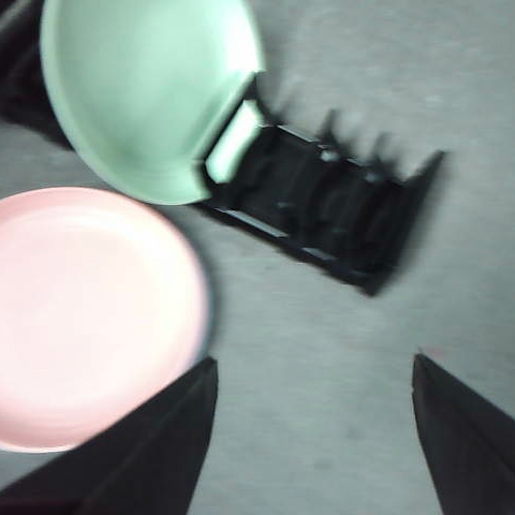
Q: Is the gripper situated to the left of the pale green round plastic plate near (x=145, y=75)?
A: No
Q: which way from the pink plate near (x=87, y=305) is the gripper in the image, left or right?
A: Right
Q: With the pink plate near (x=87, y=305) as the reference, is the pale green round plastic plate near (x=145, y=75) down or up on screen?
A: Up
